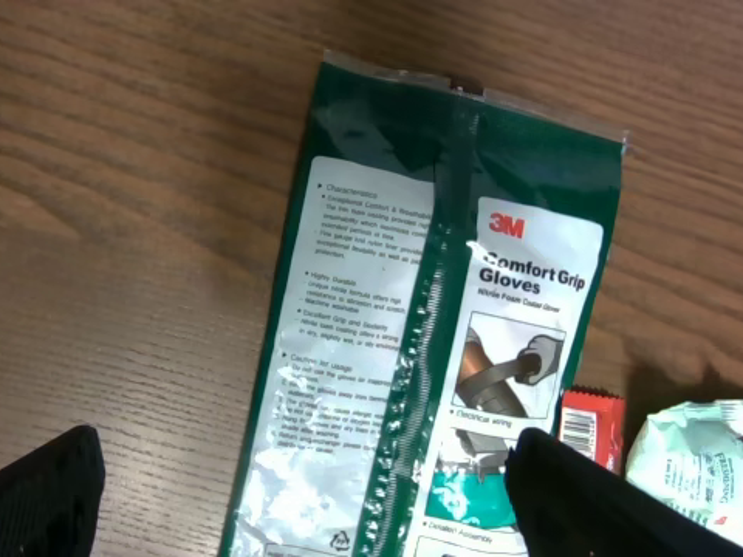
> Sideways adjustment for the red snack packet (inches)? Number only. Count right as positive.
5.0
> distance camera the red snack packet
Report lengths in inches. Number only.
8.7
